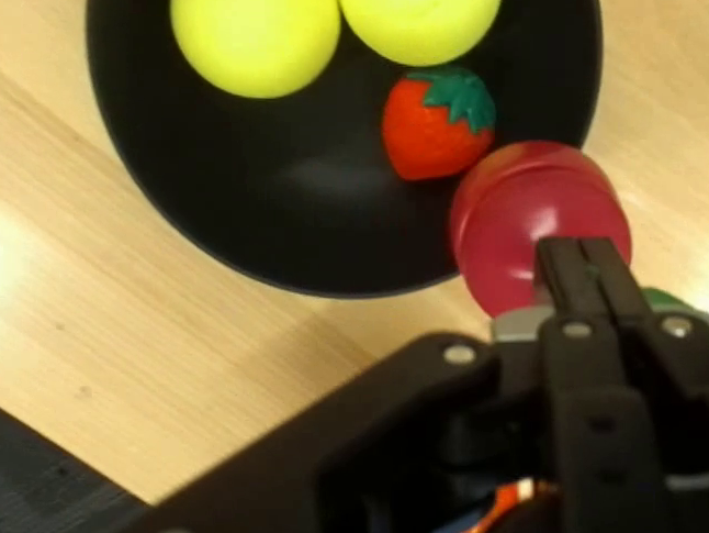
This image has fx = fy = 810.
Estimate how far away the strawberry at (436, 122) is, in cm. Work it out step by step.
Real size ≈ 4.4 cm
Opposite edges: (381, 131), (496, 114)
Apparent size = √((496 - 381)² + (131 - 114)²) = 116 px
Distance from the camera = focal length · real size / apparent size = 810 · 4.4 / 116 = 30.7 cm
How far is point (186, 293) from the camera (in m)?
0.350
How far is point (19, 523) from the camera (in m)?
1.250
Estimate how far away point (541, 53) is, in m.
0.298
